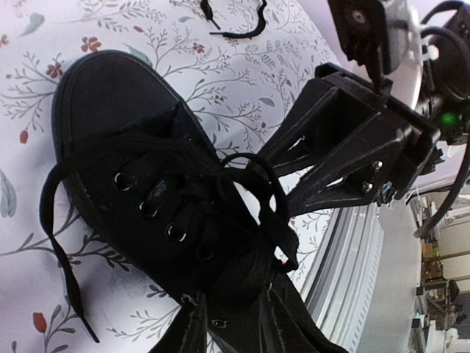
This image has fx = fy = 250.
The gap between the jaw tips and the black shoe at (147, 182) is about 6.2 cm.
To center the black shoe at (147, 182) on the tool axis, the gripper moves 3.7 cm to the left and 3.8 cm up.
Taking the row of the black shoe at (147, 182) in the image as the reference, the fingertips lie below it.
